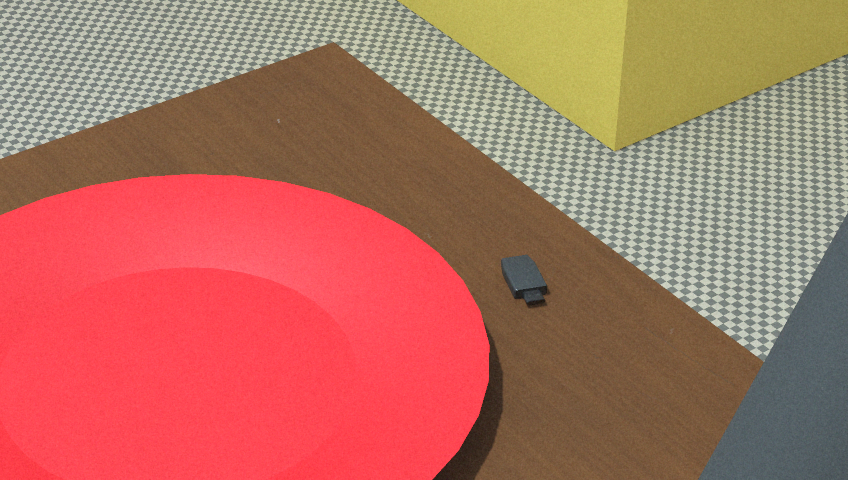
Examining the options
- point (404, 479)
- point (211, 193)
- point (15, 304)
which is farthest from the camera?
point (211, 193)

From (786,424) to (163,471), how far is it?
1.386ft

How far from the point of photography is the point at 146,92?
2664 millimetres

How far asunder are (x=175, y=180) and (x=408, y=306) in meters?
0.131

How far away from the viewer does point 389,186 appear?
89.2 centimetres

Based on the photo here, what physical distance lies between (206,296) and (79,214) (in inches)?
2.87

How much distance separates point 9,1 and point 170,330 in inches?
84.63

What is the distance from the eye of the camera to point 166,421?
75.5 centimetres

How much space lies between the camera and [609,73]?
251.2 centimetres

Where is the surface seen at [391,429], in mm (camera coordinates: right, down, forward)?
(-12, 71, 744)

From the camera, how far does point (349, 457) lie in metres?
0.733

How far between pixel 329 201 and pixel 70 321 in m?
0.125

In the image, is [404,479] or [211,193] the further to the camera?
[211,193]

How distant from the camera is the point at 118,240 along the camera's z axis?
839mm

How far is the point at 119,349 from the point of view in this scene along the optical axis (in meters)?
0.790

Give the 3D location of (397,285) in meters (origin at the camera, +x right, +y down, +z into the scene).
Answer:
(-0.011, 0.019, 0.813)

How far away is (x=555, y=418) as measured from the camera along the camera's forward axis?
0.767 metres

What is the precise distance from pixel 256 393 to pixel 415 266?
3.69 inches

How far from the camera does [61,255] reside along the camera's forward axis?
82.9 centimetres

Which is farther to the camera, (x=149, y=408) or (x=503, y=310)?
(x=503, y=310)

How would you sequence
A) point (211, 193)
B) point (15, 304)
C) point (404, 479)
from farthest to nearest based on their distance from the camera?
1. point (211, 193)
2. point (15, 304)
3. point (404, 479)

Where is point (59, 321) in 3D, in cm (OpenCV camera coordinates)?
(-14.8, 3.3, 80.3)
